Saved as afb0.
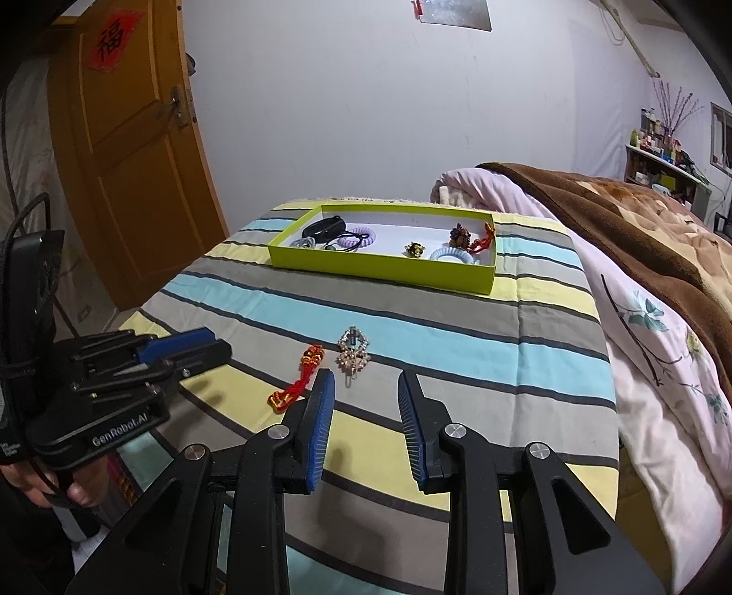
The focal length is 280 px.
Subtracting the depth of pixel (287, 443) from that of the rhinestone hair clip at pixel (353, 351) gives 16.1 cm.
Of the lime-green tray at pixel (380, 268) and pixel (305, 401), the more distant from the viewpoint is the lime-green tray at pixel (380, 268).
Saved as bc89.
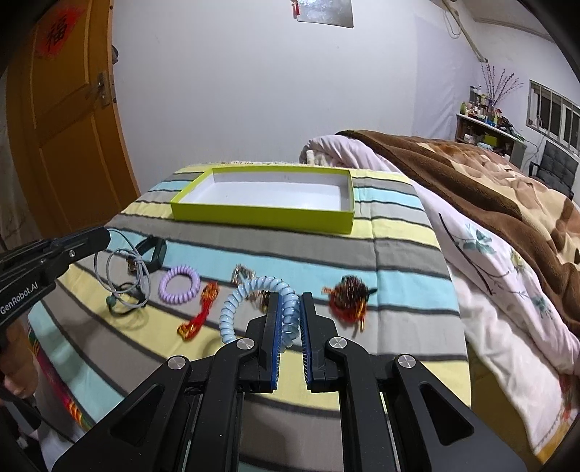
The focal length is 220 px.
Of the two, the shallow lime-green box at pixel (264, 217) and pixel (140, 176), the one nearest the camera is the shallow lime-green box at pixel (264, 217).
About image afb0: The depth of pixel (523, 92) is 99.6 cm.
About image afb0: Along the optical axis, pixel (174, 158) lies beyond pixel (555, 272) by 53.0 cm.
